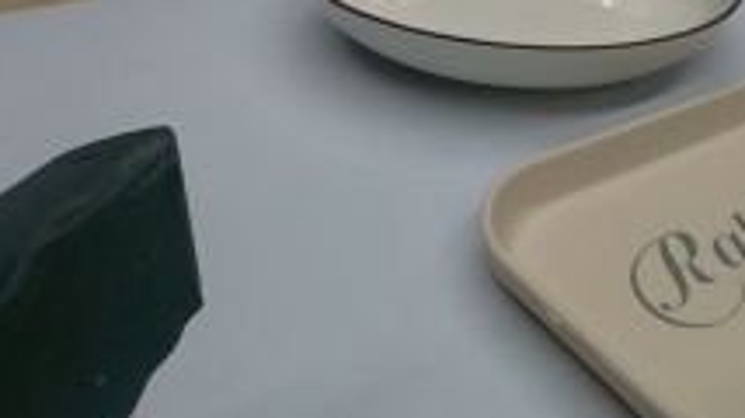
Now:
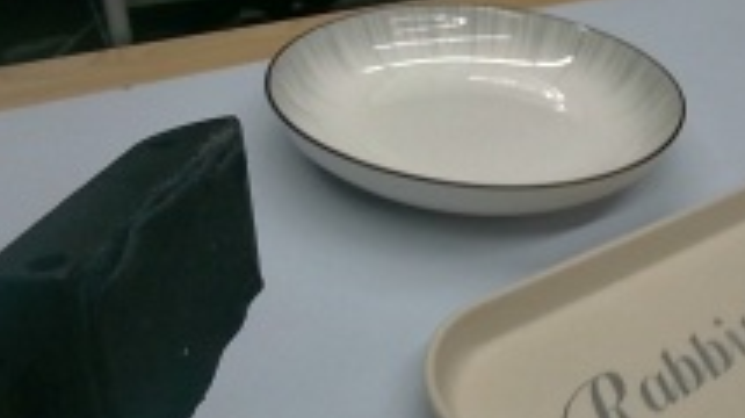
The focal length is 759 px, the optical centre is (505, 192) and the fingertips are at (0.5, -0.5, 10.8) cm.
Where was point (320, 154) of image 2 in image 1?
[358, 24]
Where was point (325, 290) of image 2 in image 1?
[368, 163]
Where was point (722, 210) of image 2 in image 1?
out of view
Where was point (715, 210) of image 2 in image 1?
out of view
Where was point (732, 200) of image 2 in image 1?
out of view
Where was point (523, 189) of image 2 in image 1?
[578, 50]
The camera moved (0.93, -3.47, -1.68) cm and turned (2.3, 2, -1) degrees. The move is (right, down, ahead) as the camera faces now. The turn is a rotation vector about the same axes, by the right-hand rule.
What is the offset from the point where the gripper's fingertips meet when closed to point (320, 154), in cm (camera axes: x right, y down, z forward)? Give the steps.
Match in image 1: (358, 24)
Lens distortion: small
With the camera's turn undone = (358, 24) rotated by (-2.3, -2, 1) degrees = (334, 52)
Parallax in y = 52 - 154 = -102 px
Pixels from centre = 52 - 192 = -140 px
Depth = (focal length * move down - pixels from centre * move ahead) / parallax = (759 * (-3.47) - (-140) * (-1.68)) / (-102) = (-2633.73 - 235.2) / (-102) = -2868.93 / (-102) = 28.1 cm
Right of the camera = (x - centre x) * depth / focal length = (320 - 505) * 28.1 / 759 = -6.8 cm
Down from the camera = (y - centre y) * depth / focal length = (154 - 192) * 28.1 / 759 = -1.4 cm
Offset = (right, down, depth) - fingertips = (-6.8, -1.4, 28.1) - (0.5, -0.5, 10.8) = (-7.3, -0.9, 17.3) cm
Between the fingers? no
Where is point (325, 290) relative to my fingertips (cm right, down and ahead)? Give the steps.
Match in image 1: (368, 163)
Lens distortion: small
With the camera's turn undone = (368, 163) rotated by (-2.3, -2, 1) degrees = (341, 191)
Parallax in y = 191 - 290 = -99 px
Pixels from centre = 191 - 192 = -1 px
Depth = (focal length * move down - pixels from centre * move ahead) / parallax = (759 * (-3.47) - (-1) * (-1.68)) / (-99) = (-2633.73 - 1.68) / (-99) = -2635.41 / (-99) = 26.6 cm
Right of the camera = (x - centre x) * depth / focal length = (325 - 505) * 26.6 / 759 = -6.3 cm
Down from the camera = (y - centre y) * depth / focal length = (290 - 192) * 26.6 / 759 = 3.4 cm
Offset = (right, down, depth) - fingertips = (-6.3, 3.4, 26.6) - (0.5, -0.5, 10.8) = (-6.8, 3.9, 15.8) cm
Between the fingers? no
